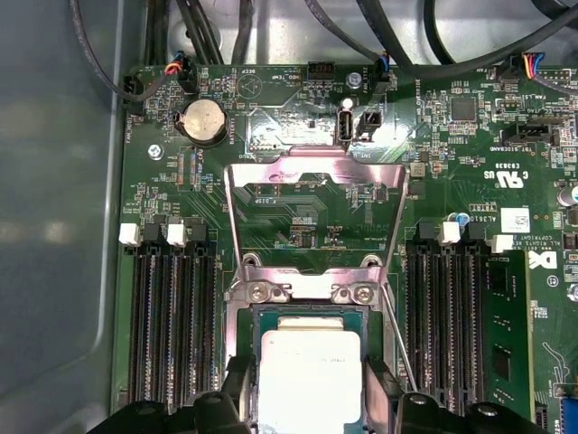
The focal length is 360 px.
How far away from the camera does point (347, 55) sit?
0.186m

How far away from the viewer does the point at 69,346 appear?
5.38 inches

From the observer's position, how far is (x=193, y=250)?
16.0 cm

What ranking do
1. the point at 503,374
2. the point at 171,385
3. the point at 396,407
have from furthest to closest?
the point at 171,385 → the point at 503,374 → the point at 396,407

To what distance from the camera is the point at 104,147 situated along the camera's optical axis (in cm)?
16.0

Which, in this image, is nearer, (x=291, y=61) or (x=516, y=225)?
(x=516, y=225)

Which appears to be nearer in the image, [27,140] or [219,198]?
[27,140]

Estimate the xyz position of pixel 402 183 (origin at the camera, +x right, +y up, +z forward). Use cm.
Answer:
(5.4, 1.7, 16.7)

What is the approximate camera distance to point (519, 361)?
132 millimetres

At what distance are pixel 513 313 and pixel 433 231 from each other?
0.042 m

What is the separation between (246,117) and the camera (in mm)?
172

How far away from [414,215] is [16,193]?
15.3 centimetres

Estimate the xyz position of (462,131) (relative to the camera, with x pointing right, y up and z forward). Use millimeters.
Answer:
(83, 42, 169)

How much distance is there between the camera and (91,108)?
0.150m

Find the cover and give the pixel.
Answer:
(312, 165)

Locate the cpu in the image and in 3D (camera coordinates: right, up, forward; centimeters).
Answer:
(312, 371), at (1.0, -6.3, 15.0)

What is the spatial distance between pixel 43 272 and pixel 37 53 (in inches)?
2.91

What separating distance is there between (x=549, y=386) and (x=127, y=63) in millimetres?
247

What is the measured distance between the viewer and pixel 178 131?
0.561ft
